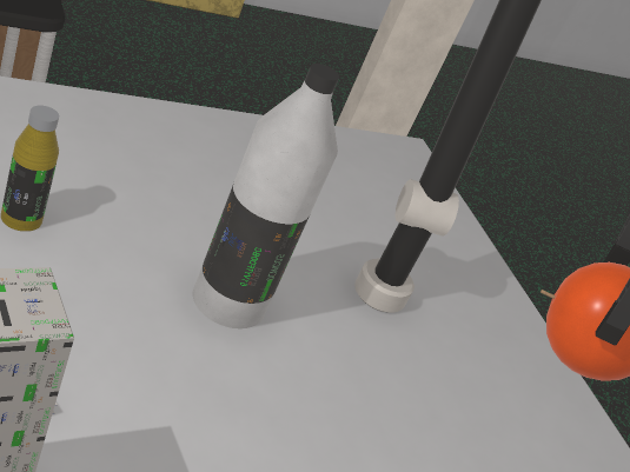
The camera is separated from the bottle at <32, 171> by 38in.
Relative to the camera, the point at <590, 247> sits at a depth of 111in.
Between the point at <170, 58> and the point at <249, 248>, the greater distance from the camera belongs to the point at <170, 58>.
